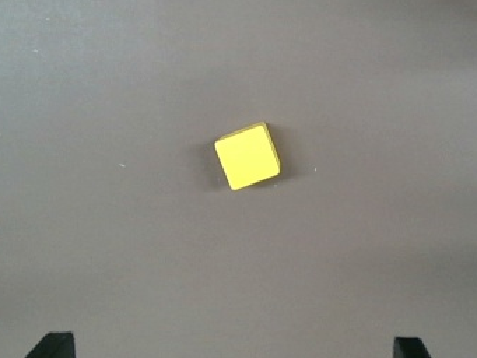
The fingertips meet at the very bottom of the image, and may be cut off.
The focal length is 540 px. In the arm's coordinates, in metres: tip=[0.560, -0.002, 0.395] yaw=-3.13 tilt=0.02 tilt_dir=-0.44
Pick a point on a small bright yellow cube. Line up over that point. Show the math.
Small bright yellow cube: pixel (248, 154)
Spot straight below the gripper: (268, 178)
Gap right in the image ≈ -0.018 m
Gap up in the image ≈ 0.022 m
Image right, in the arm's axes = (cos(yaw), sin(yaw)) = (cos(-3.13), sin(-3.13)) = (-1.000, -0.012)
Image up, in the arm's axes = (-sin(yaw), cos(yaw)) = (0.012, -1.000)
Move = gap right · image right + gap up · image up = -0.018 · (-1.000, -0.012) + 0.022 · (0.012, -1.000) = (0.018, -0.022) m
New position = tip + move = (0.560, -0.002) + (0.018, -0.022) = (0.578, -0.024) m
Distance to move = √(0.018² + (-0.022)²) = 0.028 m
Lined up before the move (within 0.02 m)? 0.028 ≥ 0.02, so no
